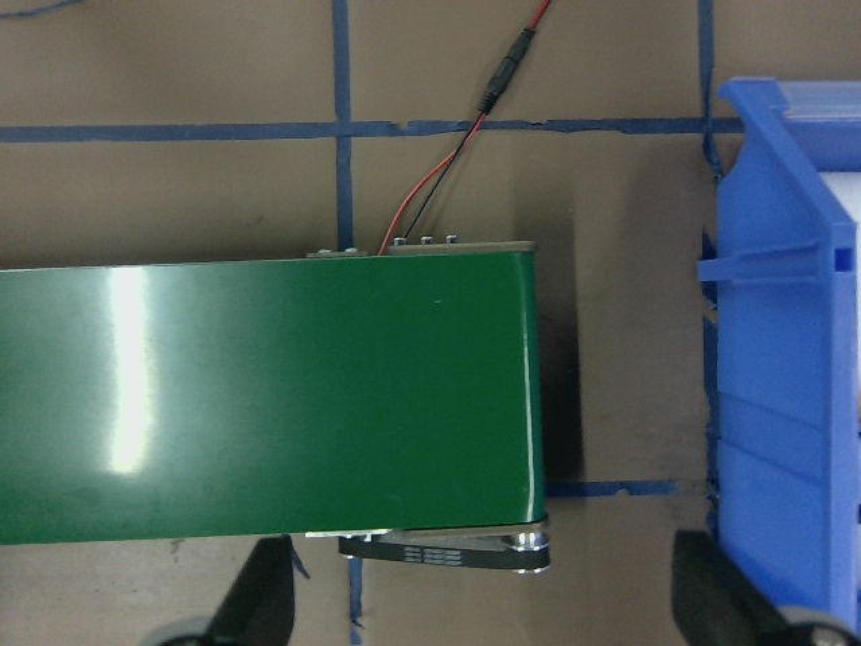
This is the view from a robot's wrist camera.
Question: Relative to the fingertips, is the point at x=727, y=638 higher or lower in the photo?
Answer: lower

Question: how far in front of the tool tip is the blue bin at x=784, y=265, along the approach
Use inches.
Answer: 6.4 in

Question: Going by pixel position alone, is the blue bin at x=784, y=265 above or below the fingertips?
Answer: above

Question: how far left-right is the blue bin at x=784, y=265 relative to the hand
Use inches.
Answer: 6.5 in to the right

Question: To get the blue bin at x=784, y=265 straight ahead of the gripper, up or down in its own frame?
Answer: up

